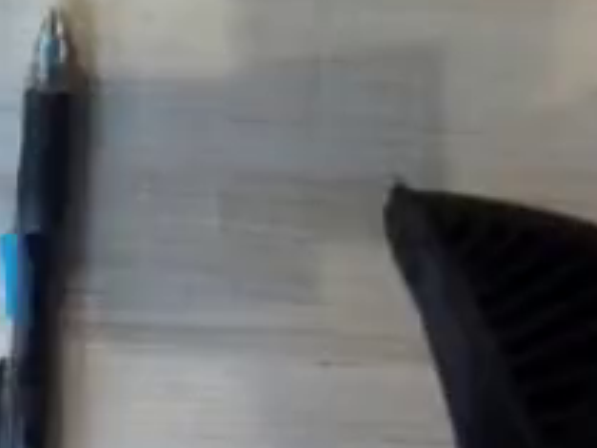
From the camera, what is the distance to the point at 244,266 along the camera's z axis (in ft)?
0.859

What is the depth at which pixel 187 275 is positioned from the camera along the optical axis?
26.2 cm

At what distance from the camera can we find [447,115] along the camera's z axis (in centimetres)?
25.1

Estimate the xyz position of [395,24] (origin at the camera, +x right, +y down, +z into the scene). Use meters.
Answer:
(0.022, -0.046, 0.244)

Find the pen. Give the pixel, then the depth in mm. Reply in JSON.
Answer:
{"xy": [35, 232], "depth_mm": 250}

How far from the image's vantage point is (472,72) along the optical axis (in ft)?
0.812

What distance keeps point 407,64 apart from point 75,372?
0.115m

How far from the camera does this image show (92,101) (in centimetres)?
24.8

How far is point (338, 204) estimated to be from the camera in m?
0.257

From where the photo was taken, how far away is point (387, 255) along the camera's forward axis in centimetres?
26.1

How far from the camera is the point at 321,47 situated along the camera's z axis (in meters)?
0.245

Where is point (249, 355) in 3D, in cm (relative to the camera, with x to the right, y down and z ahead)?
(-1.3, 3.3, 27.0)
